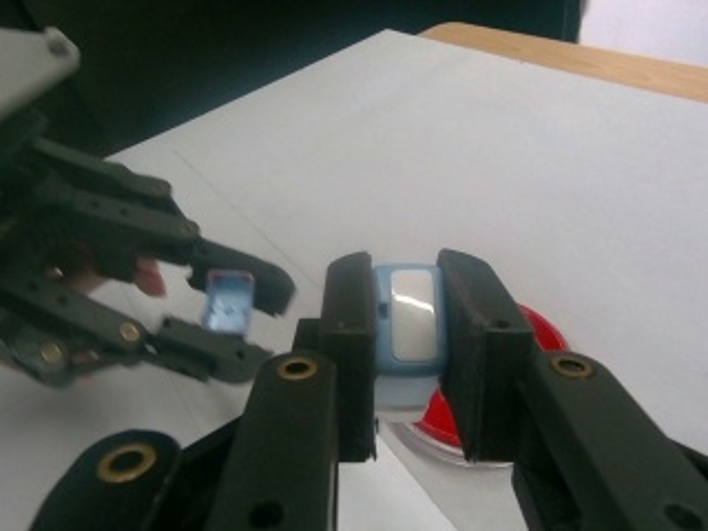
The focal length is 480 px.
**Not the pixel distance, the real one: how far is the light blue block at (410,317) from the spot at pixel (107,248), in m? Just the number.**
0.150

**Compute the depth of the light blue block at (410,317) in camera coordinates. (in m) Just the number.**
0.091

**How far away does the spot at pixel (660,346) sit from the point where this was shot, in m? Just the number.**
0.205

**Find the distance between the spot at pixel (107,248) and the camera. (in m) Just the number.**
0.192

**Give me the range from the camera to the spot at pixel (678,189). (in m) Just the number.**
0.273

